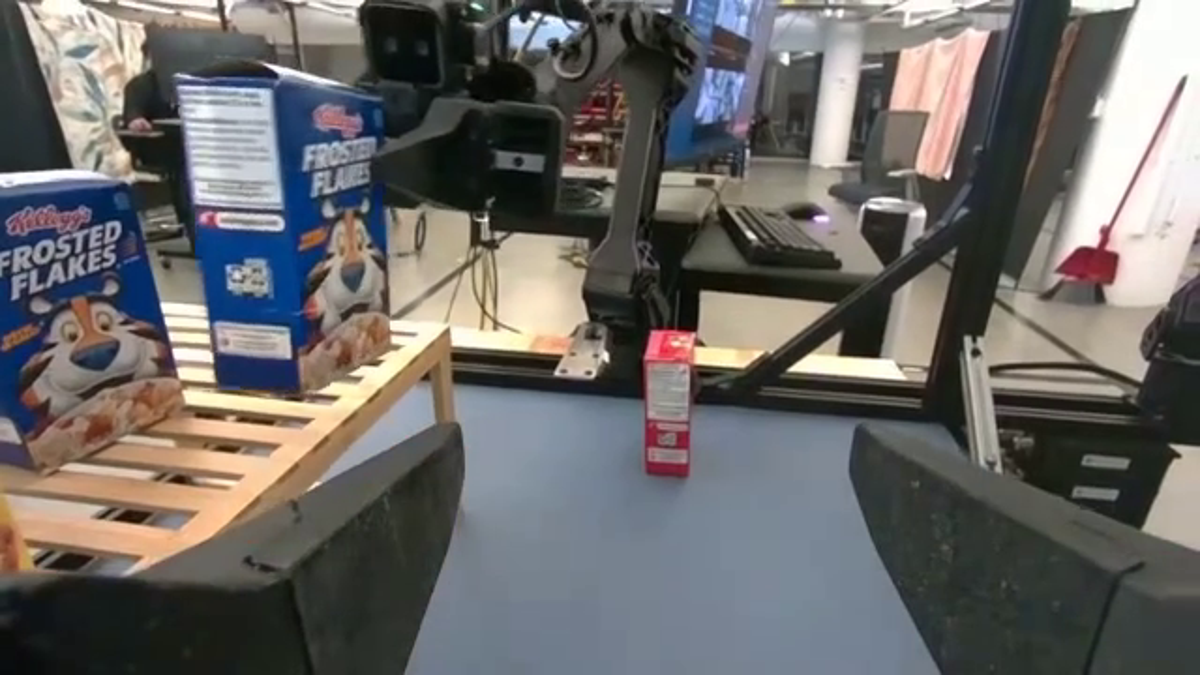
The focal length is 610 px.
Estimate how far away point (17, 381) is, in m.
0.252
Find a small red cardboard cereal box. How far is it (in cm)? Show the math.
Position in the image: (668, 364)
Opposite edges: (663, 475), (670, 331)
Span in the image = sqrt((670 - 663)^2 + (475 - 331)^2) = 144 px
Actual span: about 13.4 cm
Depth = focal length * actual span / span in the image = 610 * 13.4 / 144 = 56.8 cm
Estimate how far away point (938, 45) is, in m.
4.386
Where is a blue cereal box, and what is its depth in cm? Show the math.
Position in the image: (89, 381)
Opposite edges: (90, 173), (90, 450)
Span in the image = 450 - 173 = 277 px
Actual span: about 12.7 cm
Depth = focal length * actual span / span in the image = 610 * 12.7 / 277 = 28.0 cm
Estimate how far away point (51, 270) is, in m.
0.260
